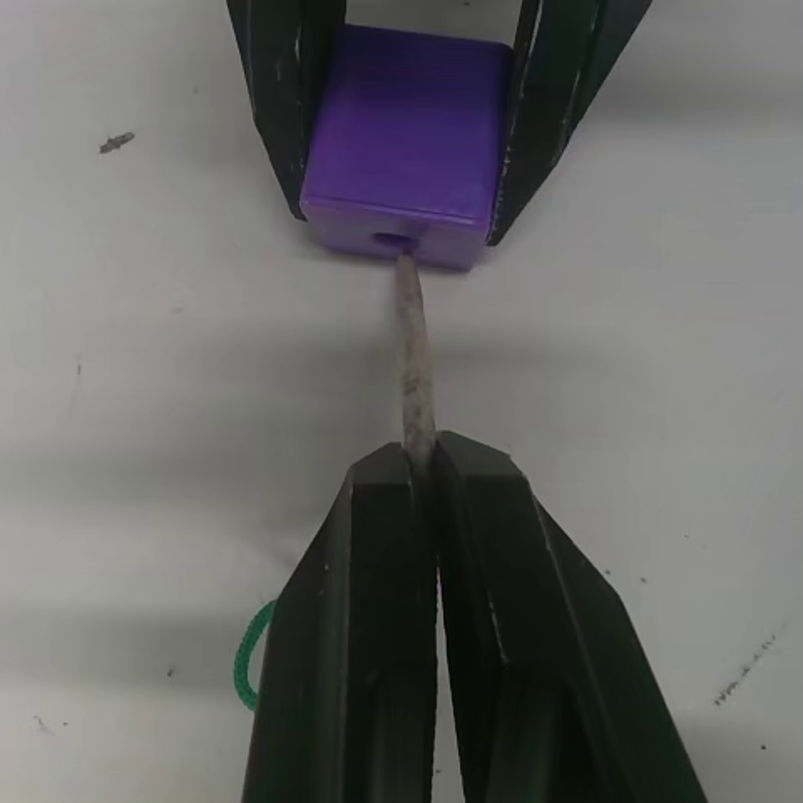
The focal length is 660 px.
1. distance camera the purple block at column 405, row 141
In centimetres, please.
10.3cm
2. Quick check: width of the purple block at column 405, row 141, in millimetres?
29mm
